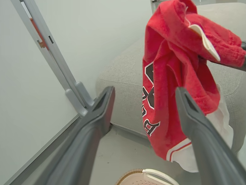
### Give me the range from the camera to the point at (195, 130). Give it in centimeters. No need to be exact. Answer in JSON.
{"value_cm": 7}

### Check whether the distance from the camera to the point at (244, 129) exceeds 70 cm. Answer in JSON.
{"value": false}

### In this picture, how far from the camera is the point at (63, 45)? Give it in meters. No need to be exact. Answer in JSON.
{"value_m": 0.77}

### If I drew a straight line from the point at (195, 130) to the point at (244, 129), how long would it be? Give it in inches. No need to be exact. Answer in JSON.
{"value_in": 18}

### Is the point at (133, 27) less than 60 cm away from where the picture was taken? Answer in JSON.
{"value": false}

